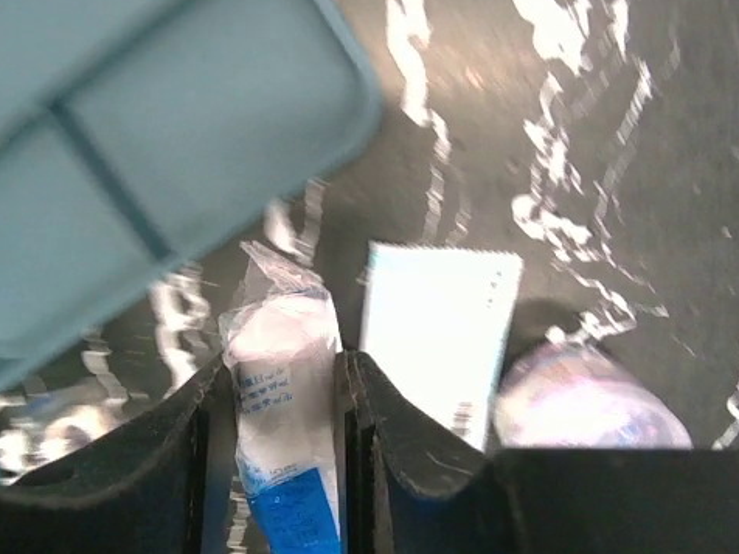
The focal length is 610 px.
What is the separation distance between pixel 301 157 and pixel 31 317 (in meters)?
0.138

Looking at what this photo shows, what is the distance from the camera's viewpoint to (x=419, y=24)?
9.03 inches

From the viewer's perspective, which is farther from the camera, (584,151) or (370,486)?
(584,151)

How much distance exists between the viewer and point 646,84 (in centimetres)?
23.6

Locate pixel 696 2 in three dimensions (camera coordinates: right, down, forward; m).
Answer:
(0.117, -0.098, 0.229)

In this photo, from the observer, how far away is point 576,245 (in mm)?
251

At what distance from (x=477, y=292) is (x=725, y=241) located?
3.88 inches

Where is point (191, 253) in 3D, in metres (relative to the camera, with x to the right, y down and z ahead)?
(-0.066, -0.009, 0.224)

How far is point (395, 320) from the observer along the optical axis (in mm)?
256

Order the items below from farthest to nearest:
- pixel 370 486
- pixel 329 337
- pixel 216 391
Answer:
pixel 329 337
pixel 216 391
pixel 370 486

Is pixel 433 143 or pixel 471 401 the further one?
pixel 471 401

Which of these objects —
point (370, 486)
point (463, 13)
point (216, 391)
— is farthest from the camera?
point (463, 13)

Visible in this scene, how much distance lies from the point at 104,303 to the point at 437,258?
0.140m

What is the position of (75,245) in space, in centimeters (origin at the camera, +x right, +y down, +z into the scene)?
(-12.3, -1.3, 24.7)

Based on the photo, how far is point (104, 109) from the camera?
0.767 feet

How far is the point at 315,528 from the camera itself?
0.156 meters

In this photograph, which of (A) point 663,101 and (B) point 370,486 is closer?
(B) point 370,486

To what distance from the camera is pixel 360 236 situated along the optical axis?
249 millimetres

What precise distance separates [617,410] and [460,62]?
13.7 cm

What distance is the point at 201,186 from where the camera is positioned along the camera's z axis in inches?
9.50

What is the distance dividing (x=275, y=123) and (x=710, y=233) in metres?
0.176

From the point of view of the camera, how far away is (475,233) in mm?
249

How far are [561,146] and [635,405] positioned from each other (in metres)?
0.099
